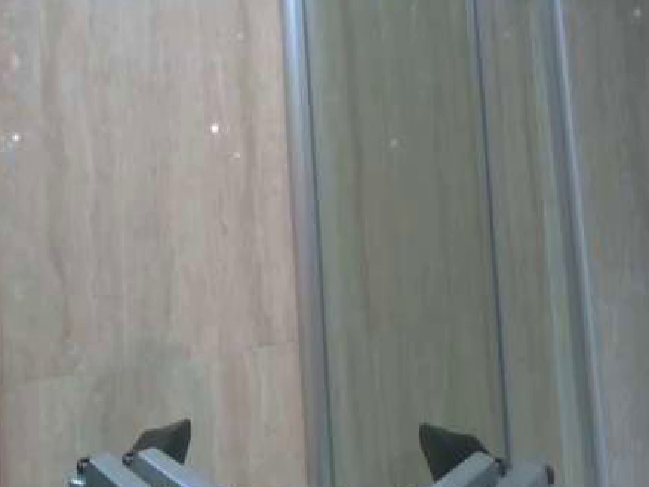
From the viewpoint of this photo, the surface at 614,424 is 1.26 m away.
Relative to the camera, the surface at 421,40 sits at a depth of 0.71 m.
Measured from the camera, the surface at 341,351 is 0.84 m away.
